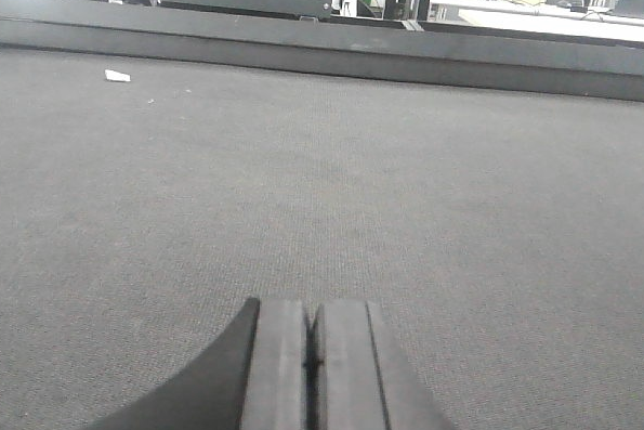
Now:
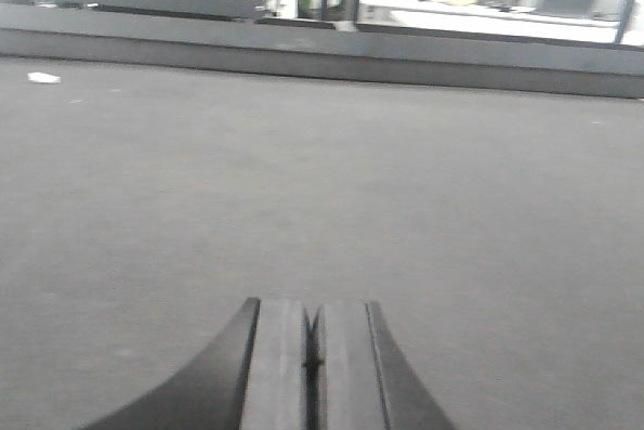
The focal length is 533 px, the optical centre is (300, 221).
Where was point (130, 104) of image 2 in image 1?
[205, 106]
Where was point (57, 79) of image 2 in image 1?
[131, 78]
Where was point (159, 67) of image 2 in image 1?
[230, 67]
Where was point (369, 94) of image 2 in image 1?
[451, 100]
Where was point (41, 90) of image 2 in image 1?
[115, 89]
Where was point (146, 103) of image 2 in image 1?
[221, 105]
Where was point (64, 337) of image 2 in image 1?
[157, 374]
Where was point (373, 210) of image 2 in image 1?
[477, 233]
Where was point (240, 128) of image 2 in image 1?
[320, 134]
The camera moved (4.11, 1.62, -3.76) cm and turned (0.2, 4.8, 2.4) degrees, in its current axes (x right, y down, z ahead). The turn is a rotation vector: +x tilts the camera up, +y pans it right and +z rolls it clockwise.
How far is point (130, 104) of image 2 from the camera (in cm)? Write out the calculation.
In image 1: (205, 106)
Lens distortion: small
Without the rotation = (205, 106) rotated by (-0.2, -4.8, -2.4) degrees = (153, 111)
Shift in x = 153 − 130 = 23 px
Pixels from centre = 153 − 300 = -147 px
Depth = (focal length × move right − pixels from centre × move ahead) / shift = (533 × 4.11 − (-147) × (-3.76)) / 23 = (2190.63 − 552.72) / 23 = 1637.91 / 23 = 71.2 cm
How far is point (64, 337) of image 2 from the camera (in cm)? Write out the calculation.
In image 1: (157, 374)
Lens distortion: small
Without the rotation = (157, 374) rotated by (-0.2, -4.8, -2.4) degrees = (115, 387)
Shift in x = 115 − 64 = 51 px
Pixels from centre = 115 − 300 = -185 px
Depth = (focal length × move right − pixels from centre × move ahead) / shift = (533 × 4.11 − (-185) × (-3.76)) / 51 = (2190.63 − 695.6) / 51 = 1495.03 / 51 = 29.3 cm
